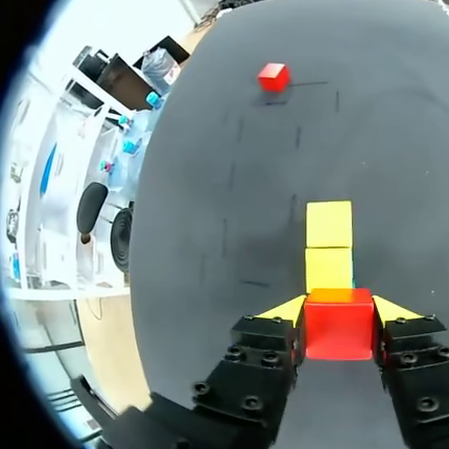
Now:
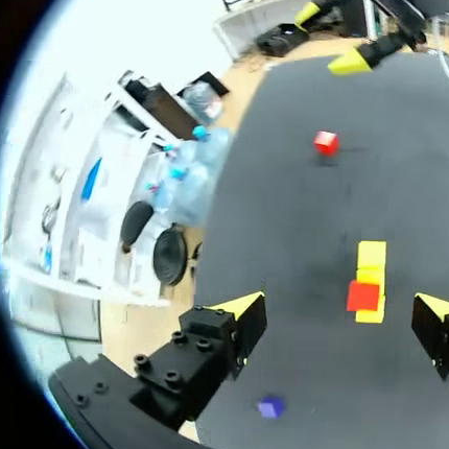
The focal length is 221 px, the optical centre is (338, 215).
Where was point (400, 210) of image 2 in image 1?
[371, 156]
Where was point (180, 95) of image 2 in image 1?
[138, 65]
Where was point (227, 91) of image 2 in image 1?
[187, 56]
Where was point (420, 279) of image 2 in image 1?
[401, 252]
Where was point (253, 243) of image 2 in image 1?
[182, 212]
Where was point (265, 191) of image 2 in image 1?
[198, 144]
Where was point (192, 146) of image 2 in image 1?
[146, 115]
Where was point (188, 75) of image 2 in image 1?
[147, 44]
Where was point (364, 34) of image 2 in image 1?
out of view
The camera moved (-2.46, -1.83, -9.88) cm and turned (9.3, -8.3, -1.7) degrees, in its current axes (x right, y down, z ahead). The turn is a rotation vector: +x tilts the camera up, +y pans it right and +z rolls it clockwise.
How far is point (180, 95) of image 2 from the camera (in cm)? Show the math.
Same point in image 1: (138, 65)
Lens distortion: too large to triangulate
Depth by eye ≈ 137.9 cm
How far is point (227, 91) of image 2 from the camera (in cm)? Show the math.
Same point in image 1: (187, 56)
Lens distortion: too large to triangulate
Depth by eye ≈ 168.6 cm
